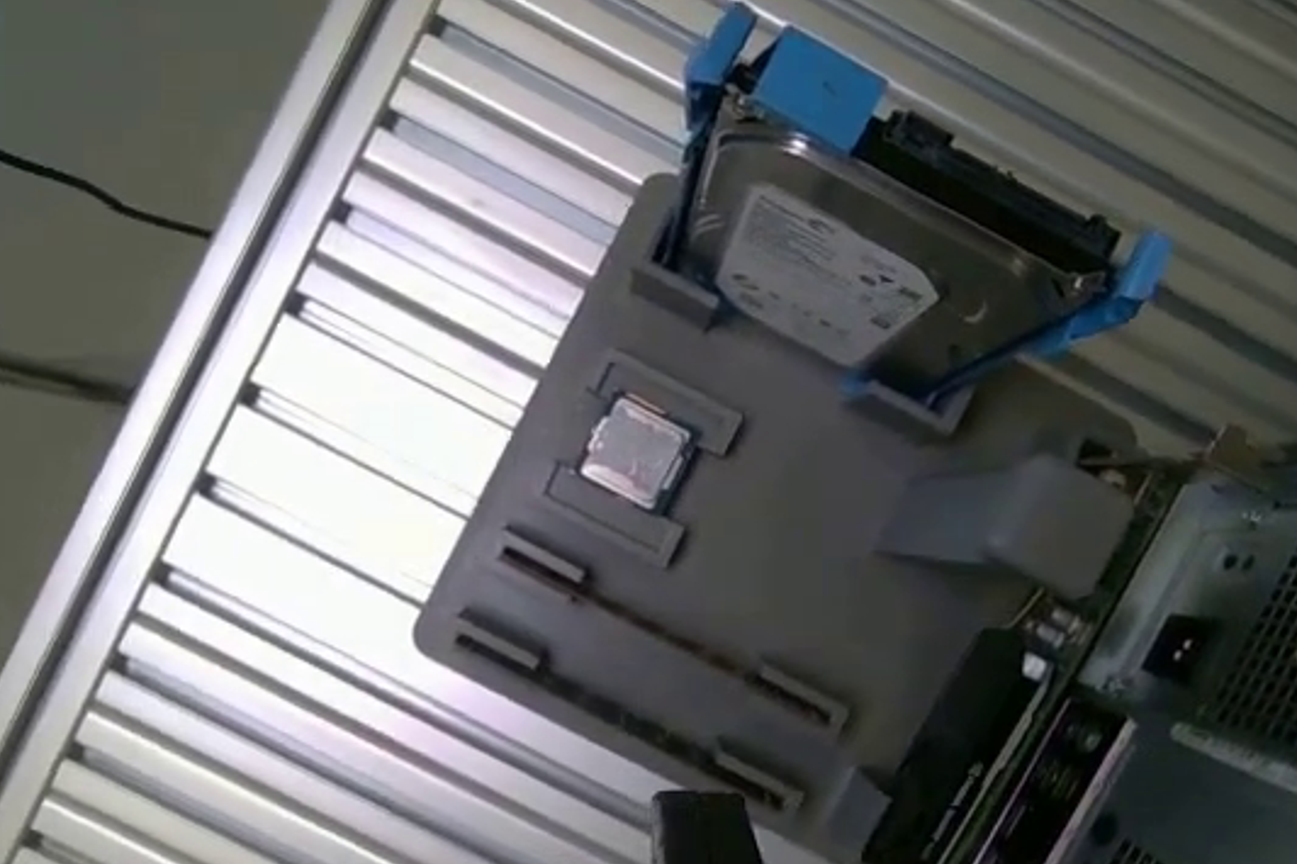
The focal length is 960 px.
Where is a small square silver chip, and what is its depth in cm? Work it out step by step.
Pixel: (636, 453)
Opposite edges: (592, 429), (681, 475)
Apparent size = √((681 - 592)² + (475 - 429)²) = 100 px
Real size ≈ 3.7 cm
Distance = focal length × real size / apparent size = 960 × 3.7 / 100 = 35.5 cm
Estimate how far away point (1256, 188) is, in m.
0.372
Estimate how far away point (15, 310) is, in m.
1.153
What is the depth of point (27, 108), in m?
1.128
